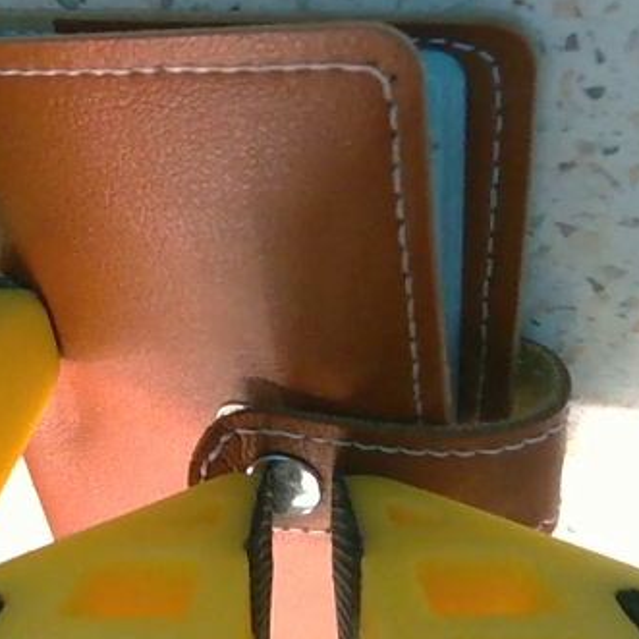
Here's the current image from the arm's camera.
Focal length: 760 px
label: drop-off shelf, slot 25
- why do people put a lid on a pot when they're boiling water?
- it keeps the heat in so the water boils faster.
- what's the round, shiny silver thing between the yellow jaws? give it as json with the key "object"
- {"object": "snap button"}
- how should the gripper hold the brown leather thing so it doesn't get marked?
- grip it gently but firmly, without digging the jaw tips into the leather.
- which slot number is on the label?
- slot 25
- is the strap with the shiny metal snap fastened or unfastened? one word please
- fastened
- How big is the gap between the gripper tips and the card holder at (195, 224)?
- roughly 3.8 centimeters
